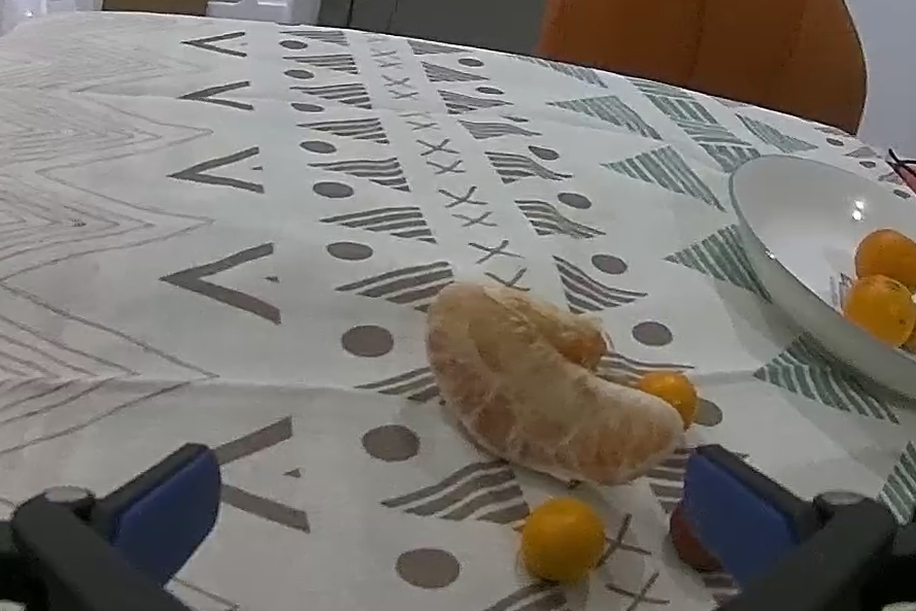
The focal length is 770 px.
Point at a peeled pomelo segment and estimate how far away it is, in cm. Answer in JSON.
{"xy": [547, 399], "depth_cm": 23.2}
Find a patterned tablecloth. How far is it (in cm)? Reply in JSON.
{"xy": [52, 224], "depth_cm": 27.9}
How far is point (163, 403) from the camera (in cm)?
22.3
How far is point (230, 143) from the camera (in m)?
0.361
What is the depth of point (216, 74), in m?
0.425
